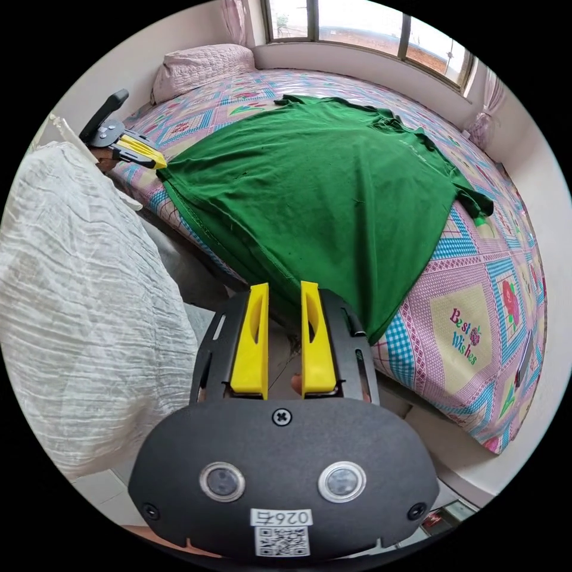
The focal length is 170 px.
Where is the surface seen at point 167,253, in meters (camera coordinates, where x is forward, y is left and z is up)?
(0.285, 0.244, 0.071)

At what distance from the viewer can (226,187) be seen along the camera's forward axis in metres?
0.274

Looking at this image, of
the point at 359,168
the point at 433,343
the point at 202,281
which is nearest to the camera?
the point at 433,343

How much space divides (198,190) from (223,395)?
1.193 feet

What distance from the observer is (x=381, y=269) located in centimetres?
22.8

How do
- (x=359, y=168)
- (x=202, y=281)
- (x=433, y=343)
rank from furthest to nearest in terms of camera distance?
1. (x=202, y=281)
2. (x=359, y=168)
3. (x=433, y=343)

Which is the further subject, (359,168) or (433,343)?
(359,168)

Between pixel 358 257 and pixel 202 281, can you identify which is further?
pixel 202 281

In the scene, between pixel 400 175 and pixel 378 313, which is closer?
pixel 378 313

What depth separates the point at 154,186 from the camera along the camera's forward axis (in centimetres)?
30.9

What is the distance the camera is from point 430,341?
21.0 cm

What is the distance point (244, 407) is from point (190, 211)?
342 millimetres

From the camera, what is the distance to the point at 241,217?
0.840 ft

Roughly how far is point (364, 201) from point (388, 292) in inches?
6.26

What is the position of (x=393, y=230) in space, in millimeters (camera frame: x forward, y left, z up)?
(239, -177, 97)

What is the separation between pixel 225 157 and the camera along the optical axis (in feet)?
0.967

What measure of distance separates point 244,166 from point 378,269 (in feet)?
1.045

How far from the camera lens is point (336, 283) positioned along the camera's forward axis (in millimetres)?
230

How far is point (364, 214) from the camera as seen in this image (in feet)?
0.802

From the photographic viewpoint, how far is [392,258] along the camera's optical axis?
23.0 centimetres

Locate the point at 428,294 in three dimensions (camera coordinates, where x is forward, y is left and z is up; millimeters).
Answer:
(222, -233, -8)

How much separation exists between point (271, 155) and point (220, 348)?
0.377 m

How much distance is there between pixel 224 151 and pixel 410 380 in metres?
0.601
